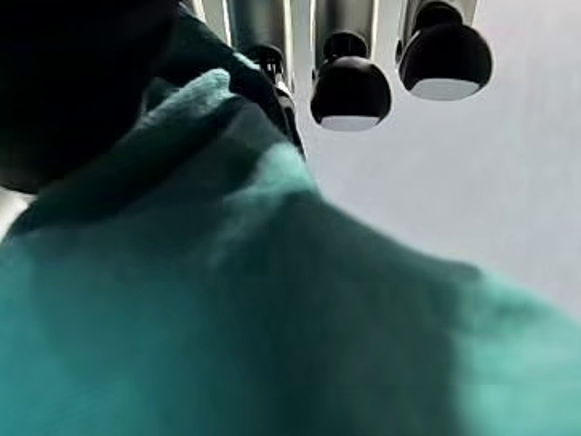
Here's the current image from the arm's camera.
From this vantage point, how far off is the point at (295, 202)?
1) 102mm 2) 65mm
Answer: 2
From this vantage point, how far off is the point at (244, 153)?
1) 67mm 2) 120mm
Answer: 1
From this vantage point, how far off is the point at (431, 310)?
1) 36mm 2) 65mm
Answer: 2
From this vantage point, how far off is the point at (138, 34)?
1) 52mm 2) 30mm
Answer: 1
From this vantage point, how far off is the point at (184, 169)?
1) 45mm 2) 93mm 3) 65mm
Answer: 3
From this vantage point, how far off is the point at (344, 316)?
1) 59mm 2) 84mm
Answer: 1
